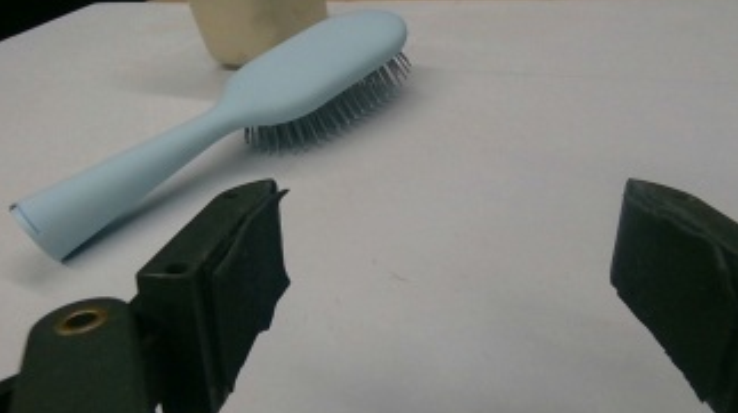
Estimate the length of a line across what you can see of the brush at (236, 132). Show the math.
Real size ≈ 20.4 cm
Opposite edges: (43, 249), (405, 30)
Size in pixels = √((405 - 43)² + (249 - 30)²) = 423 px
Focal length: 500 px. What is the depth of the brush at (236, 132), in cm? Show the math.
Depth = focal length · real size / size in pixels = 500 · 20.4 / 423 = 24.1 cm
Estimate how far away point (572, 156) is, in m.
0.23
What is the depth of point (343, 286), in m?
0.19
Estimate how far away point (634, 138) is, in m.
0.23
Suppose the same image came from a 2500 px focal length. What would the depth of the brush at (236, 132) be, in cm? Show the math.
Depth = focal length · real size / size in pixels = 2500 · 20.4 / 423 = 120.6 cm
